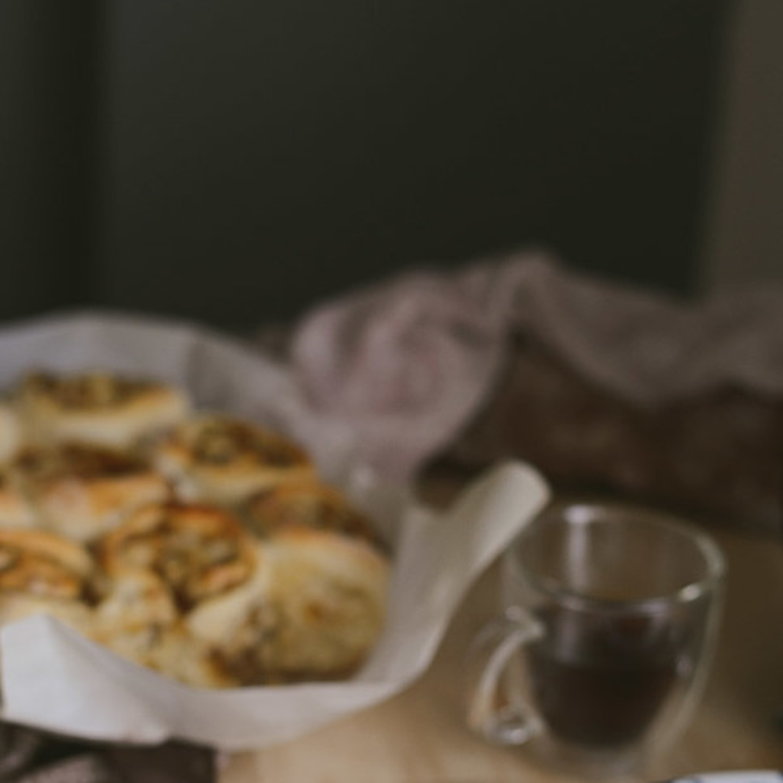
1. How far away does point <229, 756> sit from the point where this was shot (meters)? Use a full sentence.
The depth of point <229, 756> is 0.952 m.
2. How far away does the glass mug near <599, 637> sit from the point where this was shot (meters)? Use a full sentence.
The depth of the glass mug near <599, 637> is 0.914 m.
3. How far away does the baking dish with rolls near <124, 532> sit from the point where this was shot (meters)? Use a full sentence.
The depth of the baking dish with rolls near <124, 532> is 0.994 m.
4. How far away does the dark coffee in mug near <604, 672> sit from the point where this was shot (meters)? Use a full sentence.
The depth of the dark coffee in mug near <604, 672> is 0.919 m.
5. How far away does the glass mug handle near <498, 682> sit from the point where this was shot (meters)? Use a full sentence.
The depth of the glass mug handle near <498, 682> is 1.000 m.
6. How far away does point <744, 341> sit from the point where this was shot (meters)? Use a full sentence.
The depth of point <744, 341> is 1.162 m.
